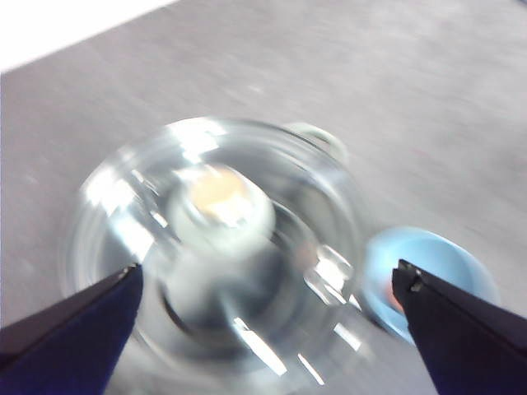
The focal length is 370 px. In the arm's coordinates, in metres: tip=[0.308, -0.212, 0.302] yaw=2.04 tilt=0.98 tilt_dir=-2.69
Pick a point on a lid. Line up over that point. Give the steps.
Lid: at (239, 216)
Where the gripper would land: (265, 383)
Gap right in the image ~ -0.020 m
Gap up in the image ~ 0.096 m
Image right, in the arm's axes = (cos(yaw), sin(yaw)) = (cos(2.04), sin(2.04)) = (-0.452, 0.892)
Image up, in the arm's axes = (-sin(yaw), cos(yaw)) = (-0.892, -0.452)
Move = gap right * image right + gap up * image up = -0.020 * (-0.452, 0.892) + 0.096 * (-0.892, -0.452) = (-0.077, -0.061) m
Goal = tip + move = (0.308, -0.212) + (-0.077, -0.061) = (0.231, -0.273) m
Length of the move = sqrt((-0.077)**2 + (-0.061)**2) = 0.098 m
Already lined up (within 0.02 m)? 0.098 >= 0.02, so no
